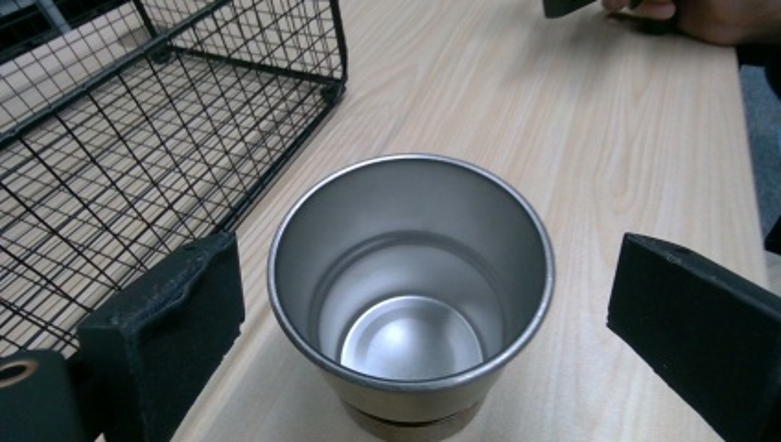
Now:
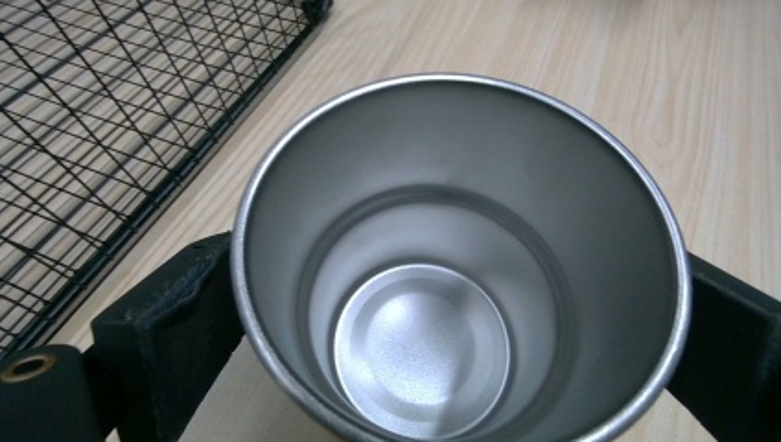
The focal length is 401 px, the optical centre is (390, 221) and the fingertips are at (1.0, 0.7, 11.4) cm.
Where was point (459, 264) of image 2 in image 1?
[438, 293]
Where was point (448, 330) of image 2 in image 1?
[432, 347]
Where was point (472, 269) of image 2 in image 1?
[448, 296]
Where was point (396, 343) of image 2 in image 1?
[391, 358]
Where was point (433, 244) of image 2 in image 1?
[417, 278]
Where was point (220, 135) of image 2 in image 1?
[254, 197]
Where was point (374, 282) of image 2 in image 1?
[373, 311]
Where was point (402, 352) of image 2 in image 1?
[396, 366]
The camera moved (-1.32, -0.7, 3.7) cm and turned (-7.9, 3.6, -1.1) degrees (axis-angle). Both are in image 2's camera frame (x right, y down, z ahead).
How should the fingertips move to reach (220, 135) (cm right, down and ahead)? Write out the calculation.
Same point in image 1: (254, 197)
Lens distortion: small
Without the rotation = (254, 197) rotated by (7.9, -3.6, 1.1) degrees = (223, 136)
Parallax in x = 223 − 220 = 3 px, too small to triangulate
Depth ≈ 18.7 cm
Right of the camera = (x − centre x) × depth ÷ focal length = (220 − 390) × 18.7 ÷ 401 = -7.9 cm
Down from the camera = (y − centre y) × depth ÷ focal length = (135 − 221) × 18.7 ÷ 401 = -4.0 cm
Offset = (right, down, depth) − fingertips = (-7.9, -4.0, 18.7) − (1.0, 0.7, 11.4) = (-8.9, -4.7, 7.3) cm
If I closed now, would that point be between the fingertips? no
